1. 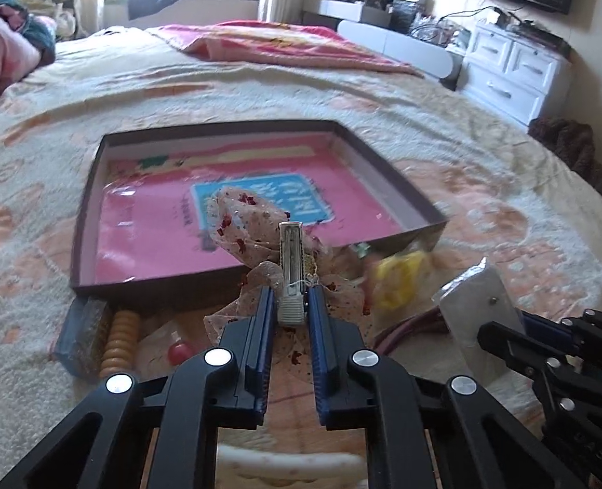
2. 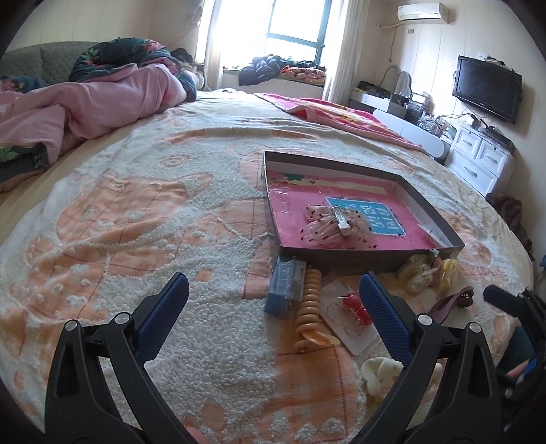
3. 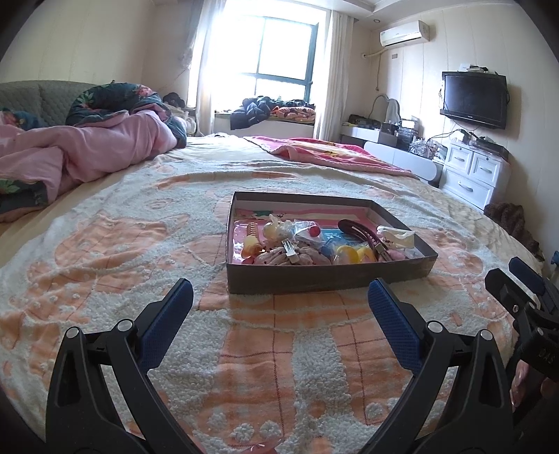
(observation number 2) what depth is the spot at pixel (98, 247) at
0.172 m
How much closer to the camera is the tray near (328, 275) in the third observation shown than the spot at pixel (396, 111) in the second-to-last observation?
1.660 m
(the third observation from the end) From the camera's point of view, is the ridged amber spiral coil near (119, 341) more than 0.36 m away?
no
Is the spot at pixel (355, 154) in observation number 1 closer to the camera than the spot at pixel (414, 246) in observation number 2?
no
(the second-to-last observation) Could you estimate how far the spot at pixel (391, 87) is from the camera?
2.261 m
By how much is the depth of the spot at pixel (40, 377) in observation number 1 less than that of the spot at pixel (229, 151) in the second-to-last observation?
0.301 m
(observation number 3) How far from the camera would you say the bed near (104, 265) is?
0.213 m
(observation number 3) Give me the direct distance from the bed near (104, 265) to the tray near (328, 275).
0.285 m
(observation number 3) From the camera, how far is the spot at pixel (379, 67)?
2.343 m
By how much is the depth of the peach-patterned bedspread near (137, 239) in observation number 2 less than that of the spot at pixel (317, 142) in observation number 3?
1.537 m
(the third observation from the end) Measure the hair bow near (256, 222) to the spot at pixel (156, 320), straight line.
0.102 m
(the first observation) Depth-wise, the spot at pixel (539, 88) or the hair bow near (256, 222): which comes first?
the hair bow near (256, 222)
